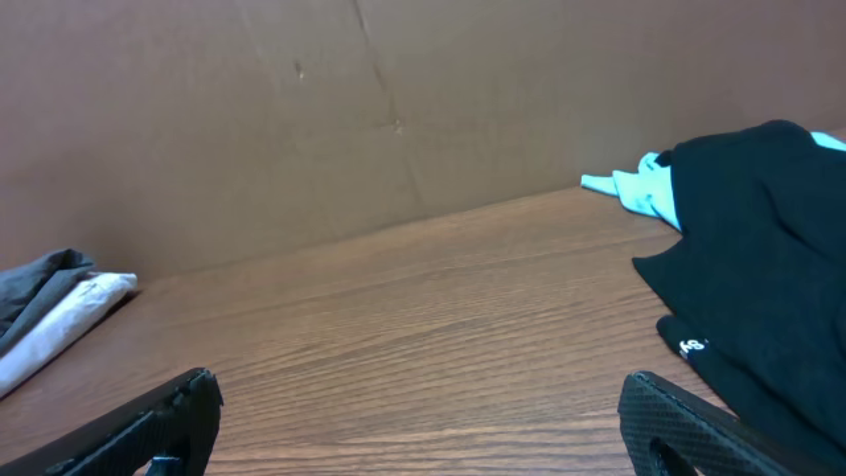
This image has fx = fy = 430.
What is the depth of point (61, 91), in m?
0.603
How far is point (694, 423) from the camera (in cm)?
7.0
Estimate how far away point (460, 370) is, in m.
0.355
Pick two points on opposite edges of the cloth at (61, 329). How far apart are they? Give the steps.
Actual span ≈ 5.2 cm
Edges: (46, 313), (72, 342)
Span in pixels = √((72 - 46)² + (342 - 313)²) = 39 px
